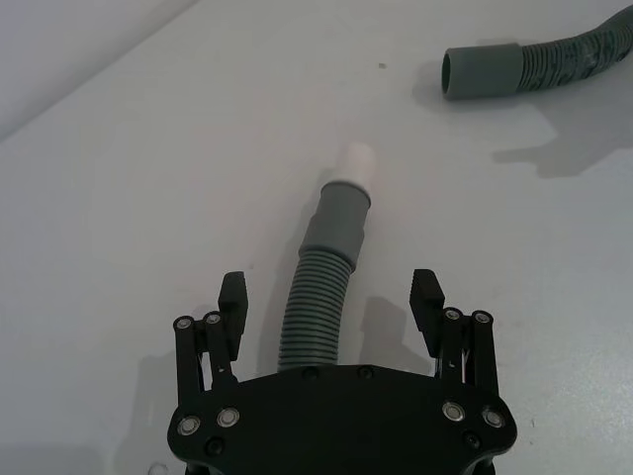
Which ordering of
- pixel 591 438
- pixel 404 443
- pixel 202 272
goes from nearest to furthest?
pixel 404 443
pixel 591 438
pixel 202 272

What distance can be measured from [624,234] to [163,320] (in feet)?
0.76

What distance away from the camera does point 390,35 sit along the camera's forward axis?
0.28m

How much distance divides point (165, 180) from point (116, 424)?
0.435ft

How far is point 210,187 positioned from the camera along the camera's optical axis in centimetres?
22.9

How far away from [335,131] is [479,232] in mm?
103

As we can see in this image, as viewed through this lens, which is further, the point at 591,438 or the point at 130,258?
the point at 130,258

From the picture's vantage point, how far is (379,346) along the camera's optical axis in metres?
0.17

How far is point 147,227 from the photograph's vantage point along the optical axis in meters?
0.22

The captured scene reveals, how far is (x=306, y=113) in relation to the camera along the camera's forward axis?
9.73 inches

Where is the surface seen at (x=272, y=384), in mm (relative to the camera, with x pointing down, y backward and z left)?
(38, -102, 11)

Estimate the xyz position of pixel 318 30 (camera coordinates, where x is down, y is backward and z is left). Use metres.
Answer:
(-0.154, -0.285, -0.003)

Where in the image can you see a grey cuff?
(336, 219)

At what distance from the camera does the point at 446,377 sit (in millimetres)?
117

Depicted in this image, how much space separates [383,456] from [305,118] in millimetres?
205

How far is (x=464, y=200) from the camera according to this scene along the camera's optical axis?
0.655 ft

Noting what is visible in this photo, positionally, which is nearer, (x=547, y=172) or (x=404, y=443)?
(x=404, y=443)

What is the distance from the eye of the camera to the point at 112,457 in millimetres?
164
